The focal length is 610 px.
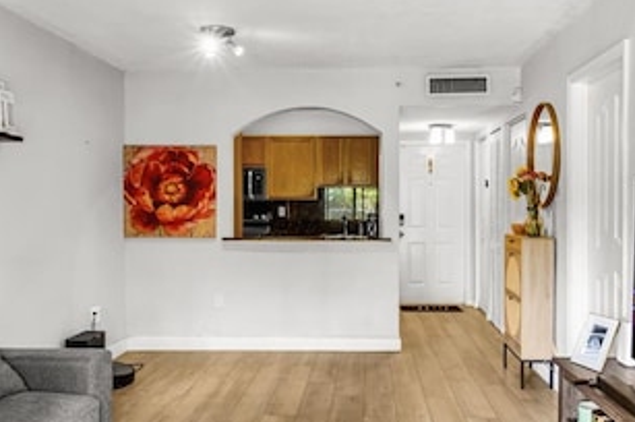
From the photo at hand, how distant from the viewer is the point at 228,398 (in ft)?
14.0

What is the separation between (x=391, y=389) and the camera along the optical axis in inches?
173

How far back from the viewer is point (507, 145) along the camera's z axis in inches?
241

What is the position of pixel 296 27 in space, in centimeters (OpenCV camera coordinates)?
(-13, -123, 412)

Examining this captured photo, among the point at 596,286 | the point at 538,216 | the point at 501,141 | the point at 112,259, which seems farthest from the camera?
the point at 501,141

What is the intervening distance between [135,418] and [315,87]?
3.06 m

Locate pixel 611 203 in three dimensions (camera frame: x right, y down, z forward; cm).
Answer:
(164, -4, 335)

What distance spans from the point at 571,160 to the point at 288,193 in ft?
10.6

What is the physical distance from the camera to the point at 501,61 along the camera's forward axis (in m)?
5.02

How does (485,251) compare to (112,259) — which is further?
(485,251)

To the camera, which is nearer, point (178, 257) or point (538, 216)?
point (538, 216)

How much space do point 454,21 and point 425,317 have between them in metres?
4.01

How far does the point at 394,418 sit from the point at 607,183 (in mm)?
1910

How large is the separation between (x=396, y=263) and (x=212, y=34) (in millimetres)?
2533

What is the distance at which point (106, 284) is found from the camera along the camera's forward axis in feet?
17.4

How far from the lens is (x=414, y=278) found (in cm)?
789

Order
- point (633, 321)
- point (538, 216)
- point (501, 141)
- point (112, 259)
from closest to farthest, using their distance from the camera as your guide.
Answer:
point (633, 321)
point (538, 216)
point (112, 259)
point (501, 141)

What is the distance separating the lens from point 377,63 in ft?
16.9

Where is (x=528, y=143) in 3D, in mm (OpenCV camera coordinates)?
(1677, -530, 4779)

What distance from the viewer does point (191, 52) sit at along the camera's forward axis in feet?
15.8

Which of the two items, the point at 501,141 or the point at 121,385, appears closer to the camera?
the point at 121,385

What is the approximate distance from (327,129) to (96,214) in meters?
2.47

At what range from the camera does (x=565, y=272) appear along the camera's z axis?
3980mm
